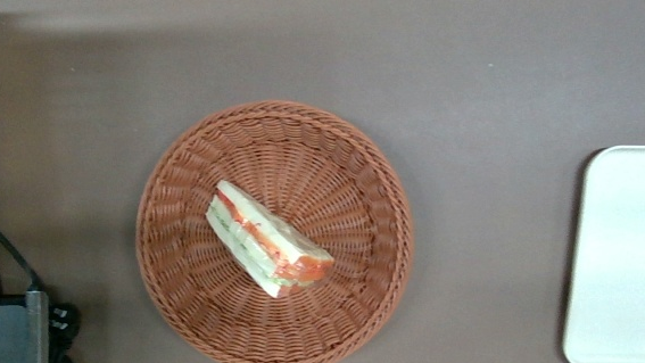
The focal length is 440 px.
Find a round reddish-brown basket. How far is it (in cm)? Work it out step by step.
Location: (380, 181)
Edges: (137, 237), (411, 237)
Span in pixels = 411 − 137 = 274 px
True span ≈ 29.1 cm
Depth = focal length × true span / span in pixels = 440 × 29.1 / 274 = 46.7 cm
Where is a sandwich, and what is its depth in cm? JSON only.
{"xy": [267, 239], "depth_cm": 41.3}
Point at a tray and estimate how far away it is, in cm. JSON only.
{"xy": [622, 258], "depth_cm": 50.7}
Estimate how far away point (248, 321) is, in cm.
53.1
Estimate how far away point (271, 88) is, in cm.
49.1
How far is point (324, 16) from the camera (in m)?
0.476
